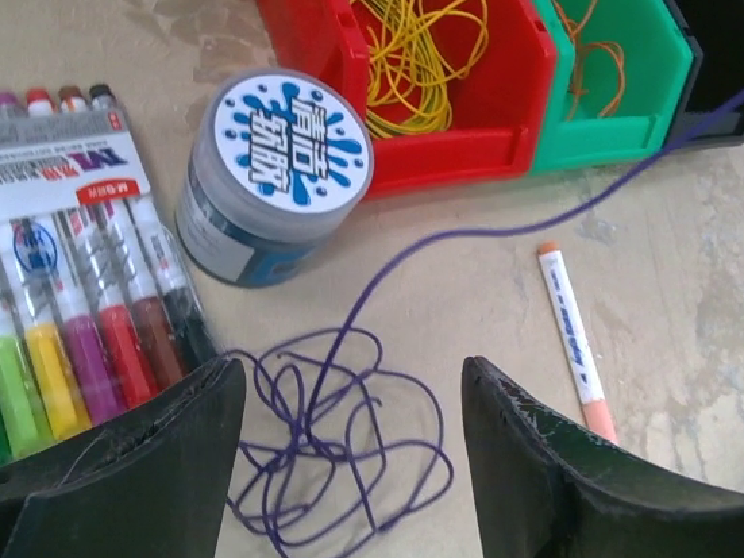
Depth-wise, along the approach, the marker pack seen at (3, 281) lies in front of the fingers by 54 mm.
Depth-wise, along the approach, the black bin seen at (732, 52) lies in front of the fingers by 333 mm.
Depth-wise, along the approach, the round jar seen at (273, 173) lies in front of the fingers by 79 mm.
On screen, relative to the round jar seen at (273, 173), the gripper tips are lower.
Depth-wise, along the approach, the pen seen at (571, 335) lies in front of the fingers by 108 mm.
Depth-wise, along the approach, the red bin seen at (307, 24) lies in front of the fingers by 181 mm.
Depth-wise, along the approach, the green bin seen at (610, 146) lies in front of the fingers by 212 mm.
